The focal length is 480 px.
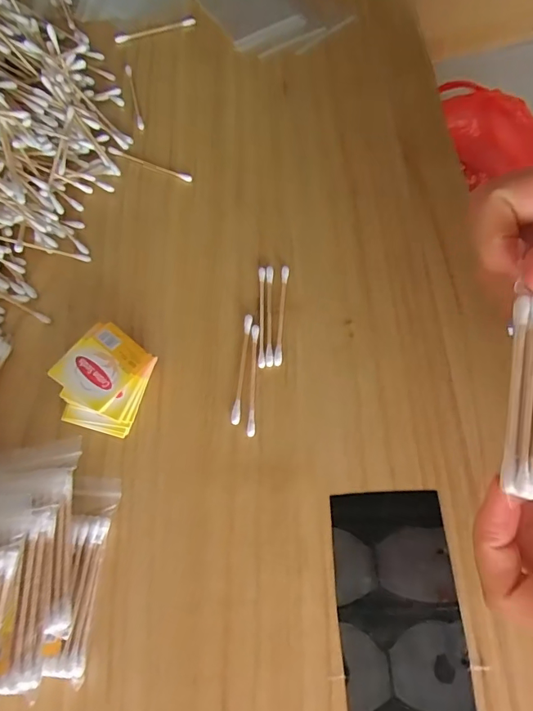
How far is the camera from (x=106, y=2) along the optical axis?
45.4 cm

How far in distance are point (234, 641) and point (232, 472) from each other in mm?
84

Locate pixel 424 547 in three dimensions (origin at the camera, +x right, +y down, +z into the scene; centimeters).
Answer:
(8.5, 10.3, 25.6)

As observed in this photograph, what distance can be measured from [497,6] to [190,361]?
1364 mm

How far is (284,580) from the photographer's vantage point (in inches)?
9.82

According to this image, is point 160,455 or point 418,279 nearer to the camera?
point 160,455

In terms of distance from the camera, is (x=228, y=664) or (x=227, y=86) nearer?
(x=228, y=664)

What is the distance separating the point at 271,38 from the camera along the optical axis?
421 millimetres

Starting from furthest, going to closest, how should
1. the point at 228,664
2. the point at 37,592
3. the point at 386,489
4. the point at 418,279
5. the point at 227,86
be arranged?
1. the point at 227,86
2. the point at 418,279
3. the point at 386,489
4. the point at 228,664
5. the point at 37,592

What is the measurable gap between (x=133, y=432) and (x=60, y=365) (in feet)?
0.187

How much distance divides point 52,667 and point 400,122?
0.423 meters

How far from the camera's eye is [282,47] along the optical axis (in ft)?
1.368

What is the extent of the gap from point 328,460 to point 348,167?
22.8cm

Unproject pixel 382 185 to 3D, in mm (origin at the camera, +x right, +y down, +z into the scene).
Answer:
(87, -128, 358)

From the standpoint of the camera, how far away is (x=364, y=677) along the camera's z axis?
0.764ft

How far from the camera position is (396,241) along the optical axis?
33.6 centimetres

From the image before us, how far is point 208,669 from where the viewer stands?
23.6cm

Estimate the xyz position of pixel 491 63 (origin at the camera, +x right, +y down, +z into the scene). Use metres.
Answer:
(0.553, -0.717, 1.171)

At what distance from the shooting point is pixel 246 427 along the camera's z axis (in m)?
0.280

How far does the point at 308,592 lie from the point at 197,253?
0.728ft

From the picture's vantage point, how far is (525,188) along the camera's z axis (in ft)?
0.587

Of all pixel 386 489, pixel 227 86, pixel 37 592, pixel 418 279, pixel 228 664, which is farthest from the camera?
pixel 227 86

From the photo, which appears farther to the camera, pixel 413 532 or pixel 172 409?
pixel 172 409
